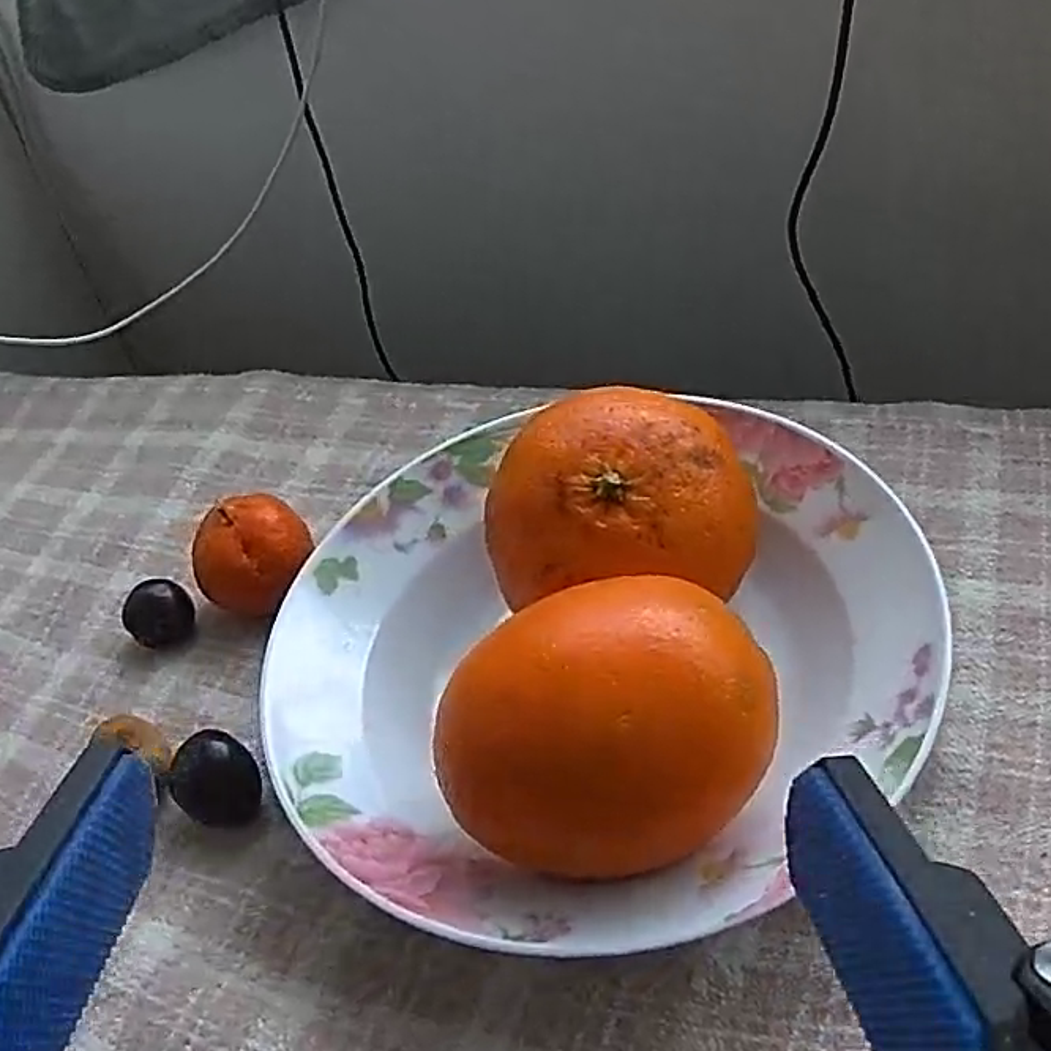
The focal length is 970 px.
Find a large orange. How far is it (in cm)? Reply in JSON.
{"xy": [608, 725], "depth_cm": 18.3}
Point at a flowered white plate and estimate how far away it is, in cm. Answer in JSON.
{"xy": [845, 597], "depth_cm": 24.5}
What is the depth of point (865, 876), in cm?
8.7
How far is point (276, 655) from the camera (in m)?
0.26
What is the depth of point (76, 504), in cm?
40.0
